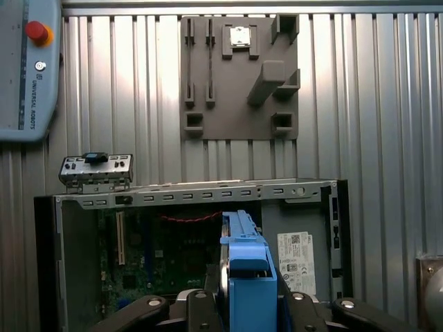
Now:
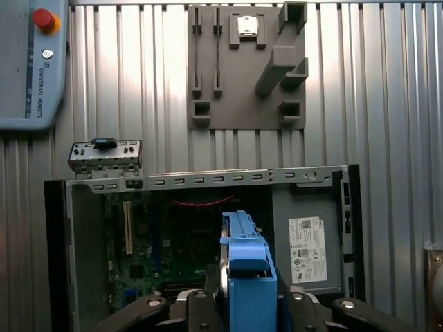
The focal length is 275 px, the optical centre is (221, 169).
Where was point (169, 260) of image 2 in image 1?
[161, 270]
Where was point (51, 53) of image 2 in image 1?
[44, 65]
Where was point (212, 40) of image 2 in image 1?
[204, 51]
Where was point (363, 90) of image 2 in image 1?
[356, 100]
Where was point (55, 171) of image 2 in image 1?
[49, 181]
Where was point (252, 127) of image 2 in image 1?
[244, 138]
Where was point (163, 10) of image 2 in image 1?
[156, 21]
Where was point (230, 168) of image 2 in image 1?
[222, 178]
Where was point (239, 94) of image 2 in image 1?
[232, 104]
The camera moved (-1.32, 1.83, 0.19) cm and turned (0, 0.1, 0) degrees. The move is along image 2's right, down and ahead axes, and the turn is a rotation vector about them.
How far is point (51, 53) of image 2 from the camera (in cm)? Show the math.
Match in image 1: (44, 65)
Lens distortion: small
Without the rotation = (44, 65) rotated by (0, -0.1, 0) degrees = (43, 65)
Disparity in y = 65 − 53 = 12 px
Pixels from centre = 65 − 169 = -104 px
Depth = (focal length × move down − pixels from centre × move ahead) / disparity = (275 × 1.83 − (-104) × 0.19) / 12 = (503.25 − (-19.76)) / 12 = 523.01 / 12 = 43.6 cm
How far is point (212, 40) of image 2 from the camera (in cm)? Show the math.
Match in image 1: (204, 51)
Lens distortion: small
Without the rotation = (204, 51) rotated by (0, -0.1, 0) degrees = (204, 51)
Disparity in y = 51 − 40 = 11 px
Pixels from centre = 51 − 169 = -118 px
Depth = (focal length × move down − pixels from centre × move ahead) / disparity = (275 × 1.83 − (-118) × 0.19) / 11 = (503.25 − (-22.42)) / 11 = 525.67 / 11 = 47.8 cm
